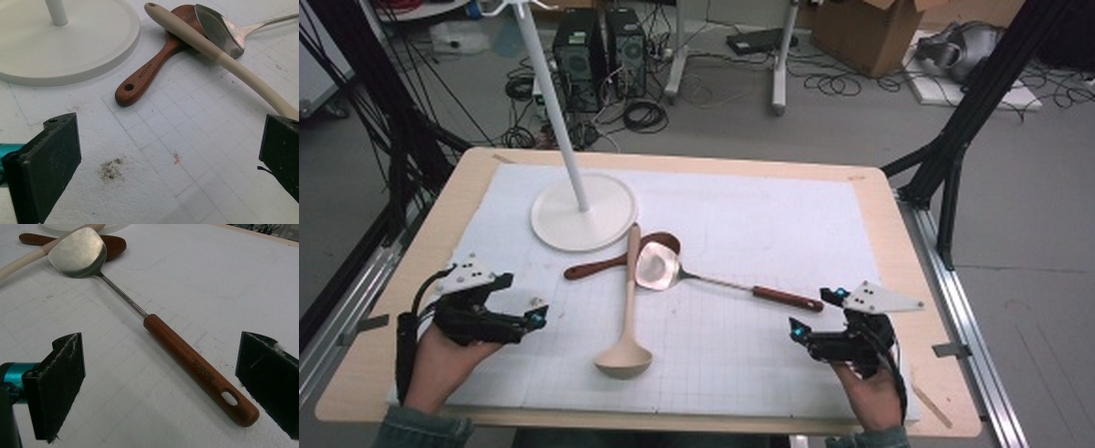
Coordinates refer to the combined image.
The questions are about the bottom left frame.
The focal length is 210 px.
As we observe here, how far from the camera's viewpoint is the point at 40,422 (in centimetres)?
6.4

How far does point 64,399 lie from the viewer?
76 millimetres

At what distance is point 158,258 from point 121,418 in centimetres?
25.2

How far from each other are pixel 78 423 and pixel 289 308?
0.841ft

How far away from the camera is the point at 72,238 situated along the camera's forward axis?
0.31 meters

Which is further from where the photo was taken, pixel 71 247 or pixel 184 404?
pixel 71 247

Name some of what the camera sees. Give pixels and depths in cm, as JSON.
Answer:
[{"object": "spatula handle", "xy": [199, 365], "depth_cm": 17.1}]

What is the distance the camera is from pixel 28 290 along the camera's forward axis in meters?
0.27

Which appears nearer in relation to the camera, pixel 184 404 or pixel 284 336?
pixel 184 404

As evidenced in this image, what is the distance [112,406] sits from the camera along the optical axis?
16.5 centimetres

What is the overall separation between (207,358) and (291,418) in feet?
0.41

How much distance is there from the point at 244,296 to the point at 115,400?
20.1 cm

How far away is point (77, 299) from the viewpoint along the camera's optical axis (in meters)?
0.26

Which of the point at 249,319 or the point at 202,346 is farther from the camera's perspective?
the point at 249,319

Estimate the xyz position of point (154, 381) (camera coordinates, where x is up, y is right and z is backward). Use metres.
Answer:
(-0.040, 0.004, -0.181)

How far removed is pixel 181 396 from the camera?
0.564 ft

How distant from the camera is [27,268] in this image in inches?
12.17

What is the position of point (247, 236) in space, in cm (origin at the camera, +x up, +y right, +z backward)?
(18.0, 17.7, -37.9)
